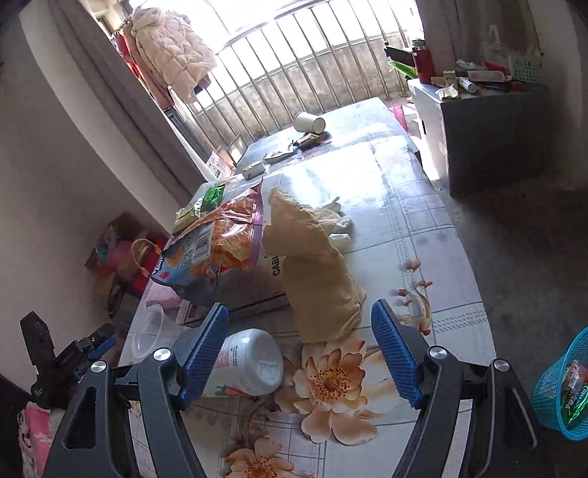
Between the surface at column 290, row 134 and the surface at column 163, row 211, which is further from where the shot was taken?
The surface at column 163, row 211

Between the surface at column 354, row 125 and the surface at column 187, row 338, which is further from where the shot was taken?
The surface at column 354, row 125

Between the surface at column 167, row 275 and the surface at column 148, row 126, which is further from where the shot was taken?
The surface at column 148, row 126

